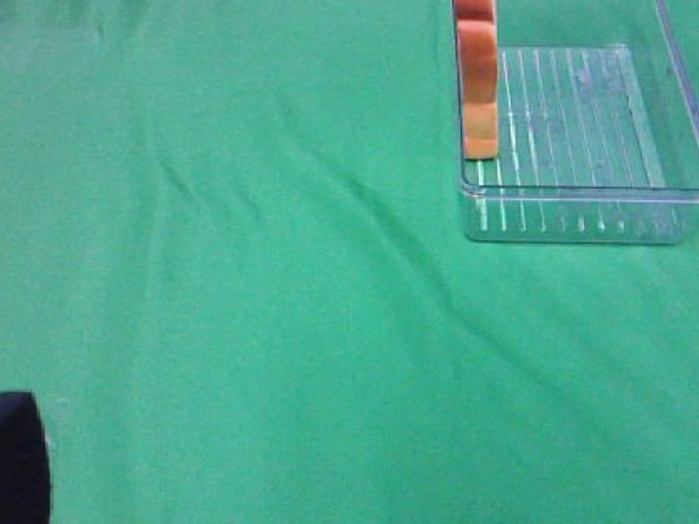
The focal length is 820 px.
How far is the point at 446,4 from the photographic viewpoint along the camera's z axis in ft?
1.929

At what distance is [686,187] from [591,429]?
0.509 feet

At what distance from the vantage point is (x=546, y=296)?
0.431 meters

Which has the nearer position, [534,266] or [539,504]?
[539,504]

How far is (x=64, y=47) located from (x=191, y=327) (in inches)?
10.02

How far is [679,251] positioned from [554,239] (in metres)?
0.068

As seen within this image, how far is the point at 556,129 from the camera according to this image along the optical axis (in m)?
0.508

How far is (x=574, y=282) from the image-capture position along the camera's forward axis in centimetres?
43.6

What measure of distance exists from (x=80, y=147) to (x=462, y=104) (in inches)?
9.14

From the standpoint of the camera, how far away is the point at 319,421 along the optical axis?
1.285 ft

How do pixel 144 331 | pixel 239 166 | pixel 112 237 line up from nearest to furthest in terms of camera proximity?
1. pixel 144 331
2. pixel 112 237
3. pixel 239 166

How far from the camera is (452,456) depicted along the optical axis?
1.245ft

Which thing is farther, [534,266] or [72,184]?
[72,184]

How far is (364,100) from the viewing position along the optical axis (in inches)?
20.72

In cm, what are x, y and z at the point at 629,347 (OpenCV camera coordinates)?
(14.0, 4.3, 41.1)

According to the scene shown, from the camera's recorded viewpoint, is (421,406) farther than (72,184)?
No

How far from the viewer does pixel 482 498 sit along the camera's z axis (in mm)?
367

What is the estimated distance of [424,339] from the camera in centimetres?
41.7

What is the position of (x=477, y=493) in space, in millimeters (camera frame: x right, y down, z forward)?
(57, 102, 369)

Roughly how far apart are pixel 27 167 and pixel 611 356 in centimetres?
34.9

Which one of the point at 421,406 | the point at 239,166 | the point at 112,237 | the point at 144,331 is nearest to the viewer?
the point at 421,406

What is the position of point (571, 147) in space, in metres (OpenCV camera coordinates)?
(0.136, -0.070, 0.497)

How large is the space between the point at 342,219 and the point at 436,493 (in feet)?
0.541
